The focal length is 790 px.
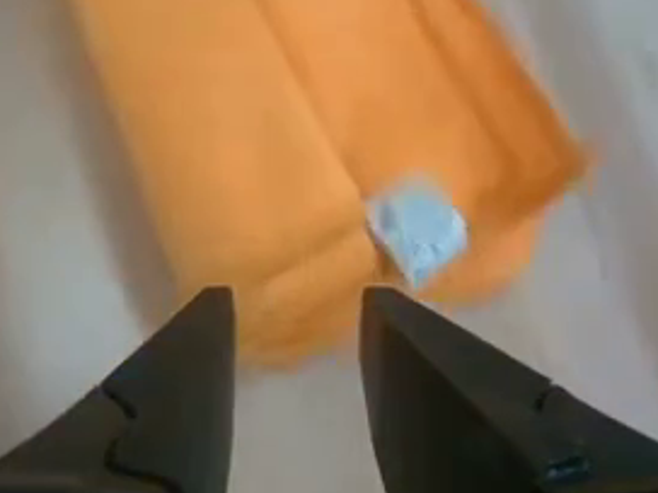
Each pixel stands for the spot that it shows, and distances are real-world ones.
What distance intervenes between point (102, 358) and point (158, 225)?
31mm

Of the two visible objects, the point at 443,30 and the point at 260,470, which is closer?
the point at 260,470

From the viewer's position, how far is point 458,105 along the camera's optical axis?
0.219m

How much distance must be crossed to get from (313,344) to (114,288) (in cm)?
4.7

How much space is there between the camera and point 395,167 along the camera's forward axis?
0.661ft

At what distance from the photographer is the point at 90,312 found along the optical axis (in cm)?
15.5

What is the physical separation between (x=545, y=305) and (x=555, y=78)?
0.254ft

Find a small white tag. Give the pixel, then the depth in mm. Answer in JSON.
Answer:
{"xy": [414, 233], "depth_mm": 192}

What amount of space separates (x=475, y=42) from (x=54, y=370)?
14.8 cm

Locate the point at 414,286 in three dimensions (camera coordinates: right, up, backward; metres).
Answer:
(0.019, -0.009, -0.192)

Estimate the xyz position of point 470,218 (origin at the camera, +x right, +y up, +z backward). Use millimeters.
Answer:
(36, 8, -209)

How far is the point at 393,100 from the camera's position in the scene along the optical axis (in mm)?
209

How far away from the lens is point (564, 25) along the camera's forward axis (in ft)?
0.878

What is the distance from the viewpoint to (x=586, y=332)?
0.754 feet

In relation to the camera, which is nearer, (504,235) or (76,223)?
(76,223)

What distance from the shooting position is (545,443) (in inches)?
2.66

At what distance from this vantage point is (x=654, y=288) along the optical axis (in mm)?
251

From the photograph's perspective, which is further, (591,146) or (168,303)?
(591,146)
